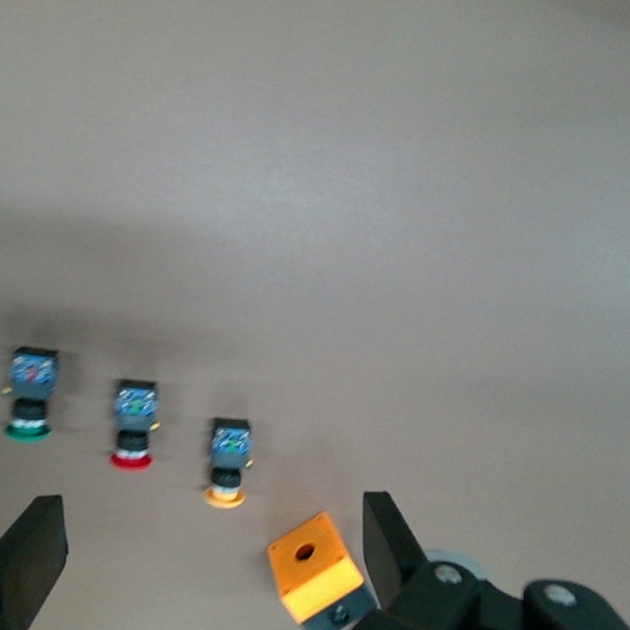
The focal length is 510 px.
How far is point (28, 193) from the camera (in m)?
0.426
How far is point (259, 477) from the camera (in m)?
0.508
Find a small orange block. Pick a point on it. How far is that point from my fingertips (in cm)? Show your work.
Where the fingertips would meet: at (213, 501), depth ≈ 16.4 cm
Small orange block: at (315, 571), depth ≈ 45.6 cm
Ahead = object depth - fingertip depth = 45.6 - 16.4 = 29.2 cm
Right of the fingertips ≈ 7.3 cm
Down from the fingertips ≈ 17.0 cm
Total distance = √(ahead² + right² + down²) = √(29.2² + 7.3² + 17.0²) = 34.6 cm
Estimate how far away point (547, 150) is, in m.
0.473
